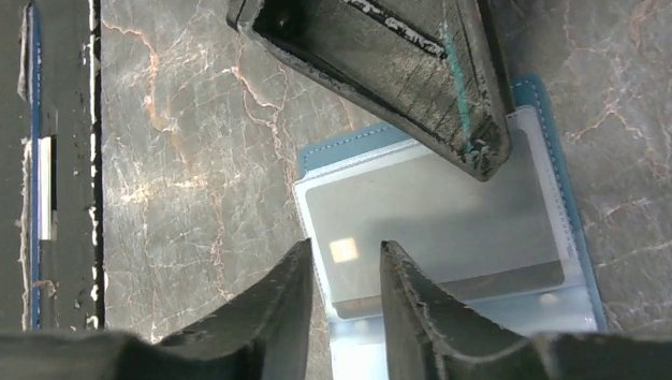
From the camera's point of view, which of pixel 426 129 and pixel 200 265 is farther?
pixel 200 265

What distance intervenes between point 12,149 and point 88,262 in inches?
4.63

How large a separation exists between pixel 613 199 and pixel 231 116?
0.175 metres

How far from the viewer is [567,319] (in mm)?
145

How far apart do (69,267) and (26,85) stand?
0.138m

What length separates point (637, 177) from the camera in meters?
0.149

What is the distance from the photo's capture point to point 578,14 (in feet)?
0.532

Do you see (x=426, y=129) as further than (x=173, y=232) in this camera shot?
No

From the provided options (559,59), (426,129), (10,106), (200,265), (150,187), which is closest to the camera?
(426,129)

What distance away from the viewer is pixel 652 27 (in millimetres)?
150

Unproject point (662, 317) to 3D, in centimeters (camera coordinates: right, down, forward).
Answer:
(10.3, 4.0, 14.1)

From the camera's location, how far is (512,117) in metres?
0.157

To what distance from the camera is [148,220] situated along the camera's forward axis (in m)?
0.263

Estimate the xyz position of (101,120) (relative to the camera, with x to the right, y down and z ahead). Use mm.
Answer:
(-145, -43, 292)

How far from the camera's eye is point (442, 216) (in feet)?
0.543

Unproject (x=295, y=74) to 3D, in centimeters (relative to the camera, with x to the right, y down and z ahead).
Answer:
(-1.9, -5.5, 22.1)

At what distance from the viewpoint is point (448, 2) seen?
119 mm

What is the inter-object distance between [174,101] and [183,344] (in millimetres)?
215

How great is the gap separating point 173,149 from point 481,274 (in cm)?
17.9

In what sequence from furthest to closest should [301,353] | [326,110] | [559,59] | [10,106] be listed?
[10,106] → [326,110] → [559,59] → [301,353]

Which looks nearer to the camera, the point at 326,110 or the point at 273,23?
the point at 273,23

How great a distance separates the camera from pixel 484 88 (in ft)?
0.397

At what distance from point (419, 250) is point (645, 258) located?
74mm
